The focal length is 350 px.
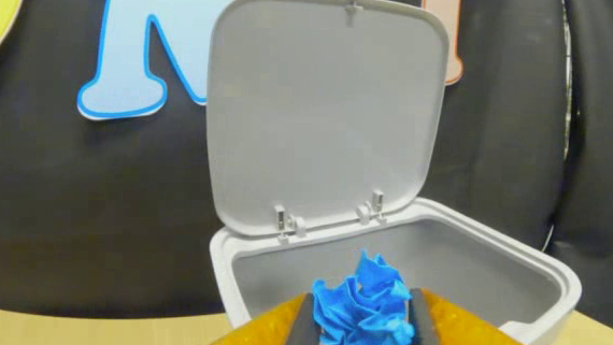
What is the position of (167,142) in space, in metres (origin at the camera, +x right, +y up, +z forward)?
(-0.185, 0.042, 0.428)

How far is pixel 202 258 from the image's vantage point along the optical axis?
0.503 metres

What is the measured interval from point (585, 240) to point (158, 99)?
0.866 m

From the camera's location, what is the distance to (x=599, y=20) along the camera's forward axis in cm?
49.1

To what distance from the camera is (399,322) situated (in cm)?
11.2

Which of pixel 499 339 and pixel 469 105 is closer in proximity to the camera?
pixel 499 339

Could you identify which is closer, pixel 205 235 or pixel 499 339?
pixel 499 339

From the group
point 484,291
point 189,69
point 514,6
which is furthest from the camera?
point 514,6

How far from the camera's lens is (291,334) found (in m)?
0.108

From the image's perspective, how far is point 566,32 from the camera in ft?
1.857

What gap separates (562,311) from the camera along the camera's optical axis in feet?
0.475

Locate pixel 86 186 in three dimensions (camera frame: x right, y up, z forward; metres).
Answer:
(-0.305, -0.027, 0.403)

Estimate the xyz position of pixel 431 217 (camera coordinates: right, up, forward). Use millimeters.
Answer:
(114, -49, 300)

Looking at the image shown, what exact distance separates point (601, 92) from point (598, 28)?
17.9 centimetres

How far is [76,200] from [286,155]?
1.150 ft

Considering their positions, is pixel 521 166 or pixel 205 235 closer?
pixel 205 235

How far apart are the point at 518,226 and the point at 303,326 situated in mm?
794

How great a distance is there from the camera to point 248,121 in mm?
240

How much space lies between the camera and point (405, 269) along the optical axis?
1.117 ft

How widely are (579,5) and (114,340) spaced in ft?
3.935

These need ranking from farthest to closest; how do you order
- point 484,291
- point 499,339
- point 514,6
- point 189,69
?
1. point 514,6
2. point 189,69
3. point 484,291
4. point 499,339

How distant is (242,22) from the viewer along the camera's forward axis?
0.207 meters

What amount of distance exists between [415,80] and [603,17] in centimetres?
67.0
